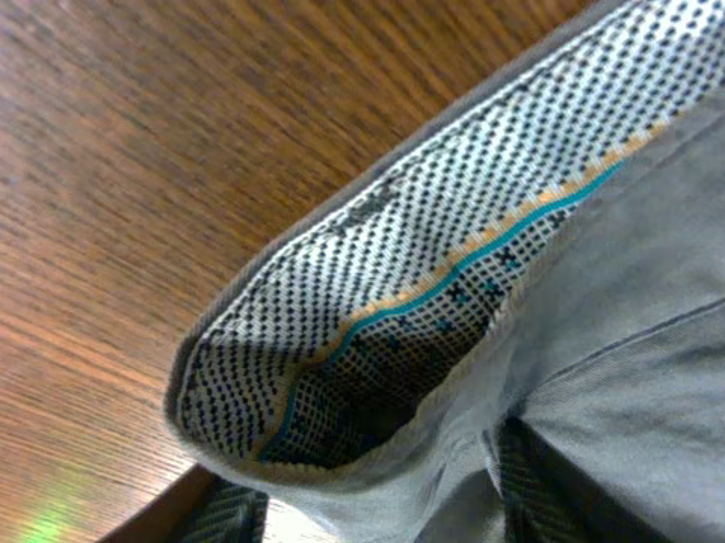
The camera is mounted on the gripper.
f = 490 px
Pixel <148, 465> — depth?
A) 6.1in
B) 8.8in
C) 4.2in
C)
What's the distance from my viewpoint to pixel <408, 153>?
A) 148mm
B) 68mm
B)
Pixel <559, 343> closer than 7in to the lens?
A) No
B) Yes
B)
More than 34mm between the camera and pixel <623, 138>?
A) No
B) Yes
B)
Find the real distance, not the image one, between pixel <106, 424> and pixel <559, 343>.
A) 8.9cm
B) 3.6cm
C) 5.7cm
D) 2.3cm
A)
